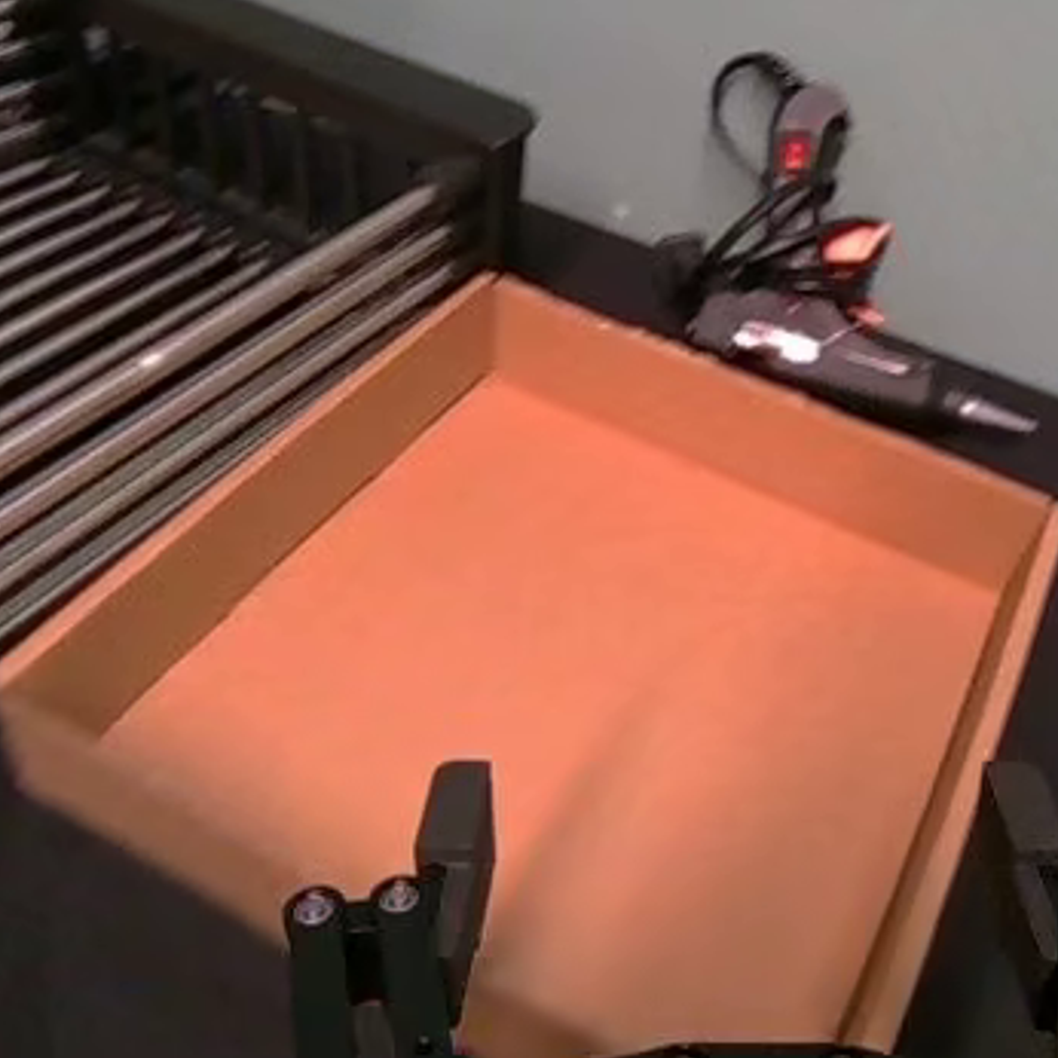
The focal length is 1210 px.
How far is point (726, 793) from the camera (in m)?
0.304
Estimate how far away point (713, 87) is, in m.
0.453
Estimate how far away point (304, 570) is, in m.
0.341
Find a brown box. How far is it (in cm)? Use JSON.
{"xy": [726, 619], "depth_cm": 35.0}
